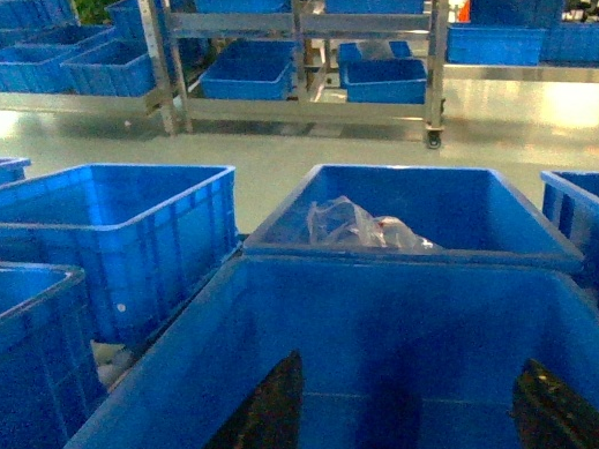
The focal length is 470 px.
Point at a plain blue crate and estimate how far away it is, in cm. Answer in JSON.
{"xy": [469, 211], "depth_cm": 91.0}
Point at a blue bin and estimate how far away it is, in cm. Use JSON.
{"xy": [469, 323], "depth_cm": 46.6}
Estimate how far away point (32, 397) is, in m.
0.379
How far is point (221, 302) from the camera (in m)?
0.402
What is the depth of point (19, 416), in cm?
36.7
